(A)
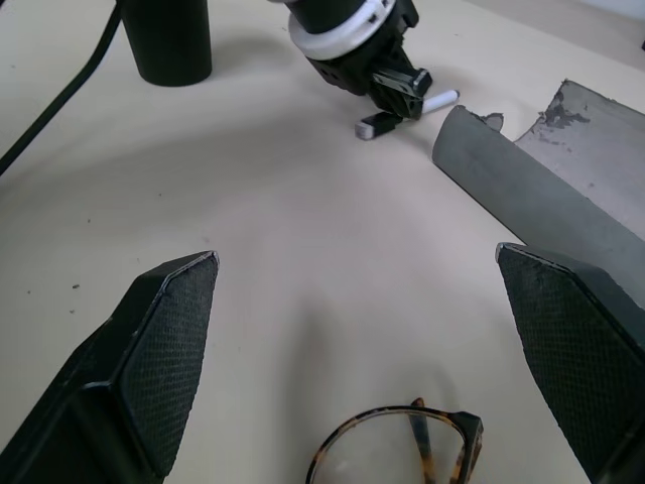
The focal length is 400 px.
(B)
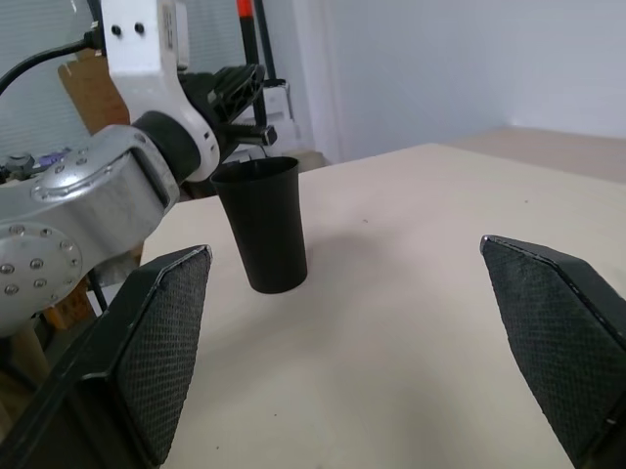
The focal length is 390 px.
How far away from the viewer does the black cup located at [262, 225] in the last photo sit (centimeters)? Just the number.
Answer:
31.5
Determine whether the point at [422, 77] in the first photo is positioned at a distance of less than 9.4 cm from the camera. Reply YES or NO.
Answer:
NO
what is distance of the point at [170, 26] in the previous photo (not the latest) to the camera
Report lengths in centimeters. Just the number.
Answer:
27.5
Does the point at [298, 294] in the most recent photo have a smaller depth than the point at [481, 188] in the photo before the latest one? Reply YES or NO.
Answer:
NO
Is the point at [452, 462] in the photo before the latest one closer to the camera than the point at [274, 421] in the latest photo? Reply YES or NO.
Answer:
YES
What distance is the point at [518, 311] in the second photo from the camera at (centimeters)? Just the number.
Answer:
8.5
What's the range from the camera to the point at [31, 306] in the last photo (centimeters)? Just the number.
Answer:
18.9
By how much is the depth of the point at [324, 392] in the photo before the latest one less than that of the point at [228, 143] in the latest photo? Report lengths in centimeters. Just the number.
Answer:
12.2
